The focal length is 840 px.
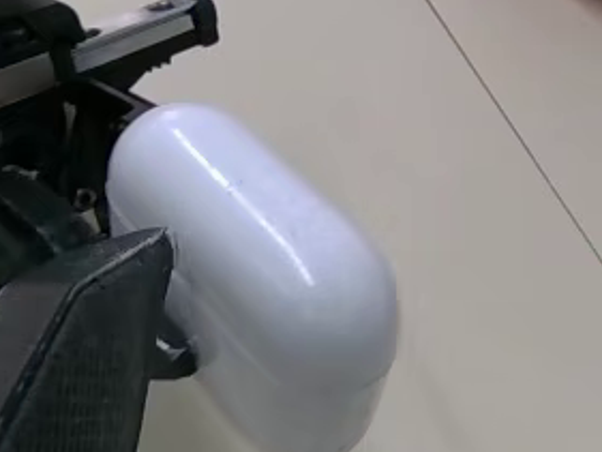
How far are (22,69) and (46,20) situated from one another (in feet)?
0.04

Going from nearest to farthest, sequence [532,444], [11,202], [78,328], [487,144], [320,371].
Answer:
1. [78,328]
2. [320,371]
3. [11,202]
4. [532,444]
5. [487,144]

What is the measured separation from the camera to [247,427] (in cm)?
13.1

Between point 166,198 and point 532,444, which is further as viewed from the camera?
point 532,444

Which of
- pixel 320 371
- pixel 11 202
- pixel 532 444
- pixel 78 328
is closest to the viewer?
pixel 78 328

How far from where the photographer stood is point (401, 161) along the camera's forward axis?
14.49 inches

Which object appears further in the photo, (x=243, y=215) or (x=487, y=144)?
(x=487, y=144)

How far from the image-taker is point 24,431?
68 mm

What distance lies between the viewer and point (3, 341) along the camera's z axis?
0.07 metres

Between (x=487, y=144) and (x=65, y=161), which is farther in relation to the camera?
(x=487, y=144)

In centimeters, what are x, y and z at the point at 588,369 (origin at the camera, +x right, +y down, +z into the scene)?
(10.7, 5.3, 30.4)

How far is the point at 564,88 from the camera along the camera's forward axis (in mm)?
413

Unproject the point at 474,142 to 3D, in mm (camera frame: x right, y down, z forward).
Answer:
(81, -39, 380)

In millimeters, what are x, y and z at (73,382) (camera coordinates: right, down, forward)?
(-19, 13, 77)

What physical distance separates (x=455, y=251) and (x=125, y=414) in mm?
260

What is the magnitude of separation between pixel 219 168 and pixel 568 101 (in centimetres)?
32.1

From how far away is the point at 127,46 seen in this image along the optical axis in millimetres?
201

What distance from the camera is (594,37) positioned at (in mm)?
443

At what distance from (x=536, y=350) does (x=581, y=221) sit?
0.07 metres

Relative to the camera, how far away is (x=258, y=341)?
0.372 feet

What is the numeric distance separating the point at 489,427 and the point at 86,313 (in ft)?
0.75

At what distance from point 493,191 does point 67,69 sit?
8.63 inches

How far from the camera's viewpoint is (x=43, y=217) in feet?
0.50
